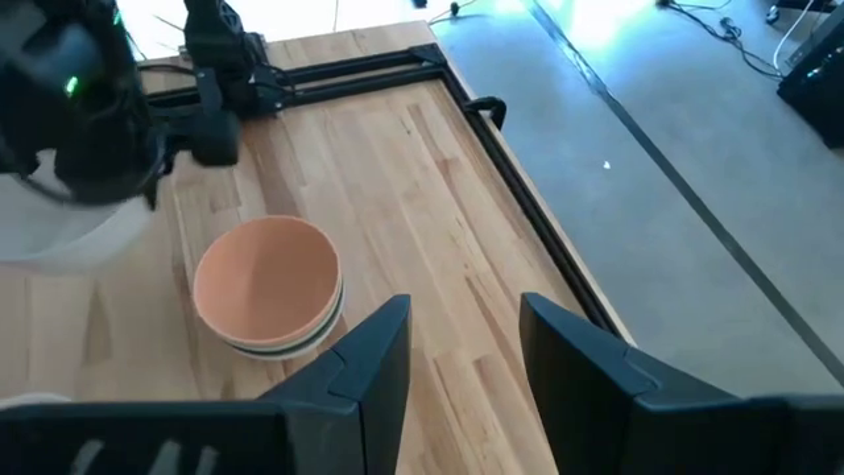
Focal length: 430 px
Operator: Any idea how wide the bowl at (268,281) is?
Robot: 15.3 cm
